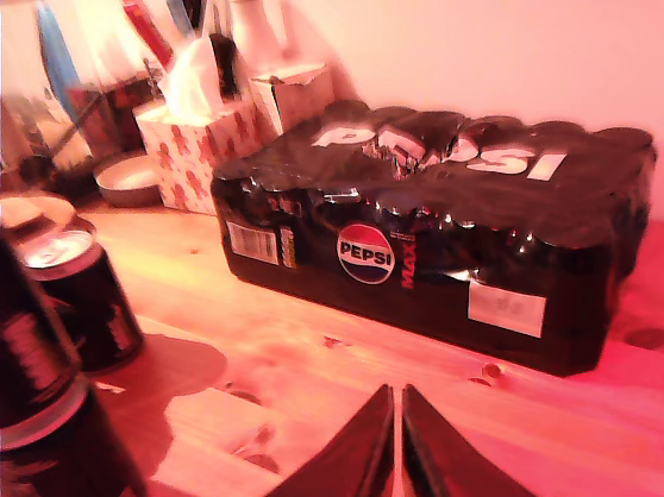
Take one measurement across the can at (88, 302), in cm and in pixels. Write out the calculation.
True span ~ 12.3 cm
Opposite edges: (54, 238), (122, 363)
Apparent span = sqrt((122 - 54)**2 + (363 - 238)**2) = 142 px
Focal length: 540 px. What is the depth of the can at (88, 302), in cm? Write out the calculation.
Distance = focal length * true span / apparent span = 540 * 12.3 / 142 = 46.8 cm
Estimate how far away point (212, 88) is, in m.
0.675
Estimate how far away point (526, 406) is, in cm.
41.9
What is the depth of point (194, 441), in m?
0.414
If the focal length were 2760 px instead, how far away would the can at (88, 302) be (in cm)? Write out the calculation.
Distance = focal length * true span / apparent span = 2760 * 12.3 / 142 = 239.1 cm
